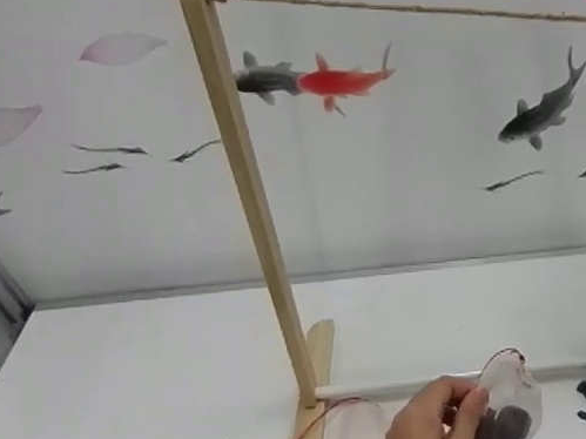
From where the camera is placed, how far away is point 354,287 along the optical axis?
2.657 feet

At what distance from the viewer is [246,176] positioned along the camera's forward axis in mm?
480

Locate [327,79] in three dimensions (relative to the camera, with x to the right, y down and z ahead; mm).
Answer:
(39, -157, 726)

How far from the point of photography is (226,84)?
1.416 ft

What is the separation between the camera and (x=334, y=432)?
663mm

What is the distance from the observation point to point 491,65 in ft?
2.263

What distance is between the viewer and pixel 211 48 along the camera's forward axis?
0.414 m

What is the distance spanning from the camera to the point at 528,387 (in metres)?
0.502

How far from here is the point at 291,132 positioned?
770mm

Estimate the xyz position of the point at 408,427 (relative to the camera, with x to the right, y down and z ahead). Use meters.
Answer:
(0.088, 0.165, 0.482)

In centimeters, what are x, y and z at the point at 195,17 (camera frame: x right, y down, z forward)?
(-5.3, -11.8, 40.0)

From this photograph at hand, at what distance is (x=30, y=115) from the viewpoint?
79.2 centimetres
